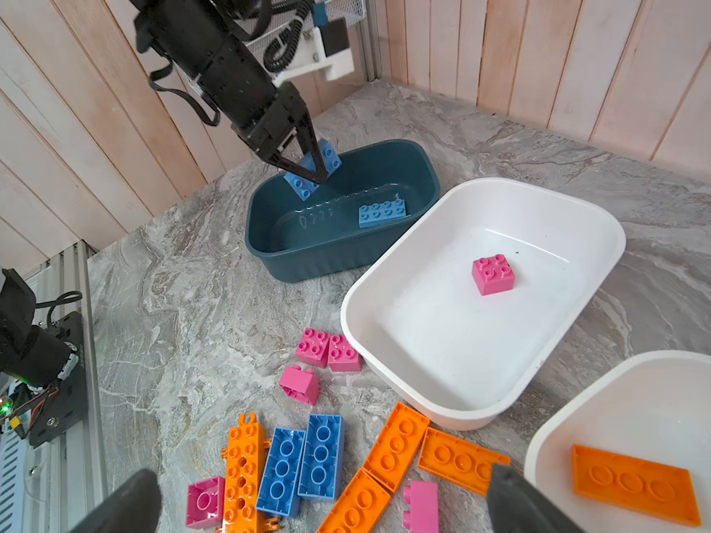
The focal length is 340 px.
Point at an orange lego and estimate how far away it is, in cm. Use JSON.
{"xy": [639, 485], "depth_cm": 22.8}
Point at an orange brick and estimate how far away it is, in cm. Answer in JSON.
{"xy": [354, 514], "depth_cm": 27.0}
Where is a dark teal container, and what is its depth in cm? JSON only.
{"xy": [281, 234], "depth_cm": 51.1}
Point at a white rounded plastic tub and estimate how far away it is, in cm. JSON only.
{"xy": [458, 347], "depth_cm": 33.3}
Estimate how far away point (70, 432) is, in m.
0.41
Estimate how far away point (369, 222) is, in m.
0.46
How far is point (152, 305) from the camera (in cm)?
50.6
